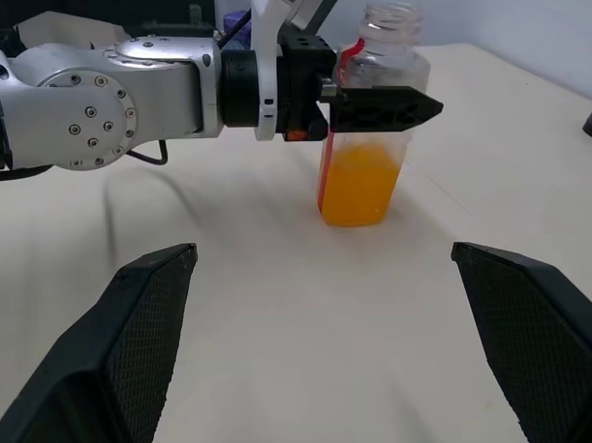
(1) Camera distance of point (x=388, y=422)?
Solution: 20.1 cm
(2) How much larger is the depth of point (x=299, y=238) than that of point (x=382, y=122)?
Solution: 4.5 cm
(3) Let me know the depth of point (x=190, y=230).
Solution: 29.3 cm
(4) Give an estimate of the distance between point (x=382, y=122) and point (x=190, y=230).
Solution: 16.2 cm
